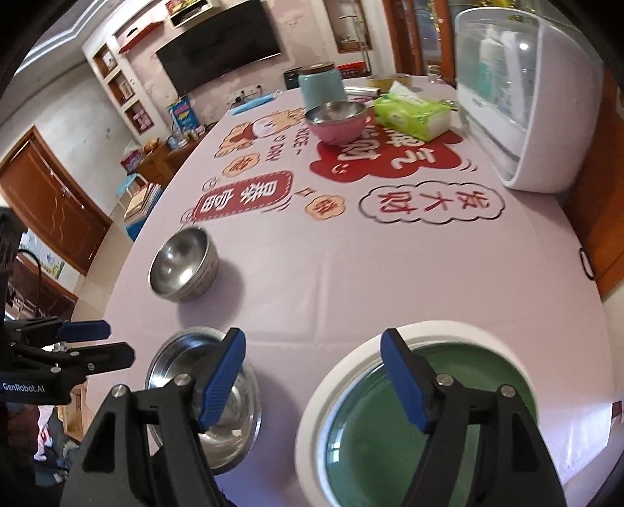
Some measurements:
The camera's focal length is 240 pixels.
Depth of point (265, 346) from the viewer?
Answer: The camera is 243 mm from point (265, 346).
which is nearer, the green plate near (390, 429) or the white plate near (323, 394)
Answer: The green plate is closer to the camera.
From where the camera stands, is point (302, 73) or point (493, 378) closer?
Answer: Point (493, 378) is in front.
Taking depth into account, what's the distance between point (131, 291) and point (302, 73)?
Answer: About 596 mm.
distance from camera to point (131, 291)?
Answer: About 360 mm.
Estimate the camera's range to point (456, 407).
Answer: The depth is 58 mm.
